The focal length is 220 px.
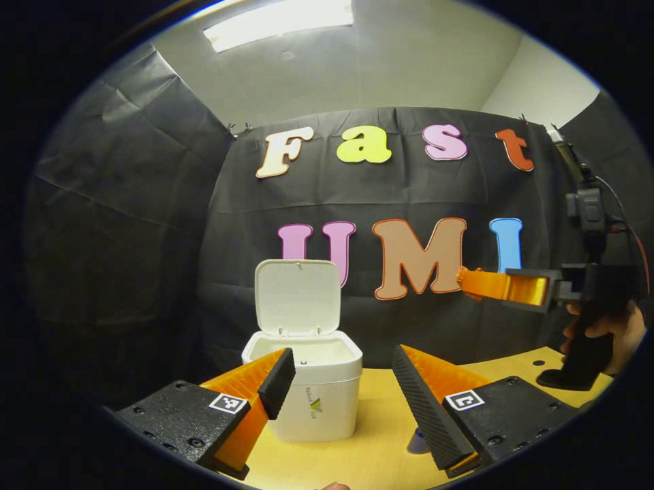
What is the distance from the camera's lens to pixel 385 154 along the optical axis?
0.777 m

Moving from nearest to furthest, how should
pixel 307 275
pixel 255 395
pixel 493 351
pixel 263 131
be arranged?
pixel 255 395, pixel 307 275, pixel 493 351, pixel 263 131

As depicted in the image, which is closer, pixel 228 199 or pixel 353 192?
pixel 353 192

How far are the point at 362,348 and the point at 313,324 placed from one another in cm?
36.3

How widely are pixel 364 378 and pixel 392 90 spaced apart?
262.7 cm

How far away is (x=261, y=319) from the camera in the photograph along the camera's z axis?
1.440 ft

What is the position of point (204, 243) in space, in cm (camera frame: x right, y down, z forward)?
(-59.2, -1.1, 91.7)

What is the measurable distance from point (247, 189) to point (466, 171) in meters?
0.939

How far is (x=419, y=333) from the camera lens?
650 millimetres

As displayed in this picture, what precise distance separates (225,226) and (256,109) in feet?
6.761

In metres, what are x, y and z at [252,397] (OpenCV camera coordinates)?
(-0.040, 0.086, 0.077)

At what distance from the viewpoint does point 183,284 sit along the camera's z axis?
30.04 inches

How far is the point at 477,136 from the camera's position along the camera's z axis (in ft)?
2.108

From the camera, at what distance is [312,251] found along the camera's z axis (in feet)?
2.609

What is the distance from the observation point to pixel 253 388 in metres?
0.087

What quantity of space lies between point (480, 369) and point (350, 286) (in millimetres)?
620

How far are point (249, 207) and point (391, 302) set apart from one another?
73.0cm

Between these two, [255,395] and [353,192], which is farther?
[353,192]

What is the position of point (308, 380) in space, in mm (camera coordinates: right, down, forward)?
(-33, 231, 263)

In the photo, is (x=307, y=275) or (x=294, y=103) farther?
(x=294, y=103)

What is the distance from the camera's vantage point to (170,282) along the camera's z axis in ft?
2.234

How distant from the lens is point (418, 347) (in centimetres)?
64.6

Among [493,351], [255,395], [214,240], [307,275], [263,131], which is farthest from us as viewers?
[263,131]
